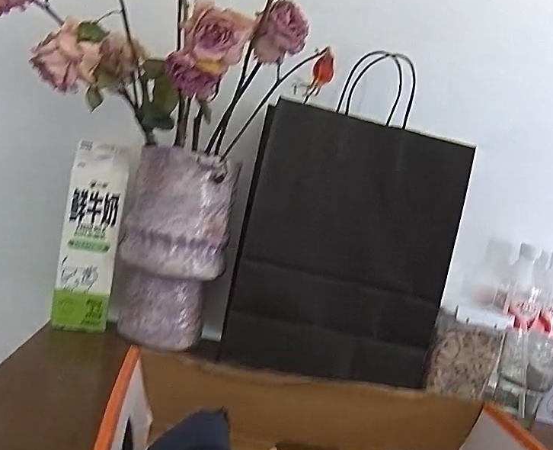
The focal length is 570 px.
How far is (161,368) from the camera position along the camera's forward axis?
44.7 centimetres

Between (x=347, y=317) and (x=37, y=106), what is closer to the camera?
(x=347, y=317)

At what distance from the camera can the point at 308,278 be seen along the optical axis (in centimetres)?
67.5

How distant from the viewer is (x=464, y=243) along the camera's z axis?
0.80m

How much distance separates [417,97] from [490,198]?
0.590ft

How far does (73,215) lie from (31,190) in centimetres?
14.0

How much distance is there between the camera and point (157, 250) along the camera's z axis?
2.143ft

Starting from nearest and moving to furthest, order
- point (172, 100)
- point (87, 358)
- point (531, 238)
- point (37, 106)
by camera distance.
point (87, 358) < point (172, 100) < point (37, 106) < point (531, 238)

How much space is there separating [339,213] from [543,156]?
1.185 ft

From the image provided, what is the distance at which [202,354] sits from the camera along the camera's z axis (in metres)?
0.68

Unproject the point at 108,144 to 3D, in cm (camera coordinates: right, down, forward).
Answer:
(-21.0, -10.6, 69.5)

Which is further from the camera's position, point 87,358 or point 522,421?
point 522,421

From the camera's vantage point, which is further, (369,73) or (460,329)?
(369,73)

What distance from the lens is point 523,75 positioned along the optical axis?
30.82 inches

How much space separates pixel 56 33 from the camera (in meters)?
0.53

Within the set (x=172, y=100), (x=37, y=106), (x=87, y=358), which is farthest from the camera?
(x=37, y=106)

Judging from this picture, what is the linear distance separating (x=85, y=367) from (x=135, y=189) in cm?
22.1

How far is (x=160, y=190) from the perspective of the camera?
2.132ft

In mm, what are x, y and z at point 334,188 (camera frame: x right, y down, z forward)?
(68, -45, 678)

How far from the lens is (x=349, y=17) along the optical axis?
76.0 cm

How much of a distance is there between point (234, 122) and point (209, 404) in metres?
0.40

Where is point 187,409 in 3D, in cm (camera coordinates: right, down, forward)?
(-7.5, 15.3, 45.4)

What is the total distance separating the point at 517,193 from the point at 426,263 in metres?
0.24
